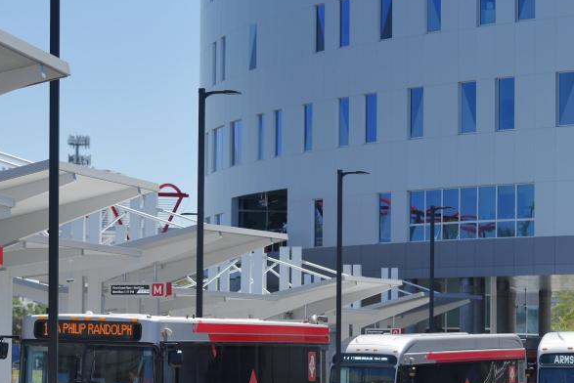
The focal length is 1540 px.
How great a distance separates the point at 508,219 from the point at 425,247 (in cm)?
469

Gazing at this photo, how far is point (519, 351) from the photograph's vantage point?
5539 cm

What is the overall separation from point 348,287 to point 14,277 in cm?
1716

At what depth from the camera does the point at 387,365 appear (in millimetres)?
46754

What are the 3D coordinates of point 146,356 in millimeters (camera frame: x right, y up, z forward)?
(-2366, -2769, 25807)

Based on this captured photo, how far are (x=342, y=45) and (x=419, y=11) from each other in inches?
214

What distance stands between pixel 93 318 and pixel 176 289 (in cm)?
2141

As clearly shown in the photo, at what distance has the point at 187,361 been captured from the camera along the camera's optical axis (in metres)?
26.7

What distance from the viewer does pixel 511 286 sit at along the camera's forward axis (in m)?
72.9

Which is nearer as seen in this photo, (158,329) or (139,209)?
(158,329)

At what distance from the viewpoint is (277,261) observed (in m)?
55.5

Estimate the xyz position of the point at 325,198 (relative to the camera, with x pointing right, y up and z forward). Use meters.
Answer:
(1.84, -0.35, 74.11)

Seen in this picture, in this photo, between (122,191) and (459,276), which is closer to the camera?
(122,191)

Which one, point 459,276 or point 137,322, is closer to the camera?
point 137,322

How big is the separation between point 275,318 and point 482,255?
10596 mm

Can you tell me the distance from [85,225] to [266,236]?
27.9 feet

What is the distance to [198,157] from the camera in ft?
118

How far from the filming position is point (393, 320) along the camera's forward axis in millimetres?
68759

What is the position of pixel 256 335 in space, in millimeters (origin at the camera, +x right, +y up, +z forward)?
(-585, -2786, 29642)

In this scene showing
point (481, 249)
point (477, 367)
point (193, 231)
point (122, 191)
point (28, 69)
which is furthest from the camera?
point (481, 249)

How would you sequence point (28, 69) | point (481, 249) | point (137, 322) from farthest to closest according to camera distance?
point (481, 249) → point (137, 322) → point (28, 69)

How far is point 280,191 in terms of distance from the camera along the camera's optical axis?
77704 millimetres

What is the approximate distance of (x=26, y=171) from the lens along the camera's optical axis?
28107 mm
